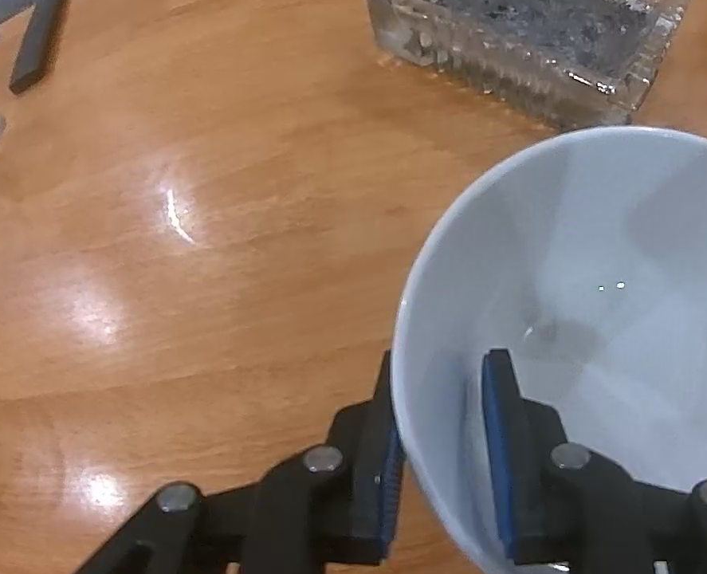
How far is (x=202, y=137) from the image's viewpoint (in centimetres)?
25.9

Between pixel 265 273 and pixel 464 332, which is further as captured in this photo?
pixel 265 273

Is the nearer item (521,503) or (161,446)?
(521,503)

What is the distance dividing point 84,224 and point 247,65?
137 millimetres

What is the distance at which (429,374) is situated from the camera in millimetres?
105

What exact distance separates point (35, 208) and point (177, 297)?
0.450 ft

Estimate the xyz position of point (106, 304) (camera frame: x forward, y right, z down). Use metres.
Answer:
(0.226, -0.127, 0.012)

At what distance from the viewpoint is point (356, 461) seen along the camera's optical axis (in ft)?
0.286

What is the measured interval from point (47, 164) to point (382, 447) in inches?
11.90

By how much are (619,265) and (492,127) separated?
0.125 metres

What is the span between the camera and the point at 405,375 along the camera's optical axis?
97 mm

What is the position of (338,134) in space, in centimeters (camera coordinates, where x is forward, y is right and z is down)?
(24.5, -0.9, -7.8)

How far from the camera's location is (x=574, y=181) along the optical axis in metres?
0.120

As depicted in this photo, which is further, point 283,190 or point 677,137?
point 283,190

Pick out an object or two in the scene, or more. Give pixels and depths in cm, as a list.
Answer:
- round varnished wooden table [195,194]: 24.4 cm

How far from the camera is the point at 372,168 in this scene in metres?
0.233

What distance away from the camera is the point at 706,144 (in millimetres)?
101

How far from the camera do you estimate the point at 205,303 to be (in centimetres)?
21.9
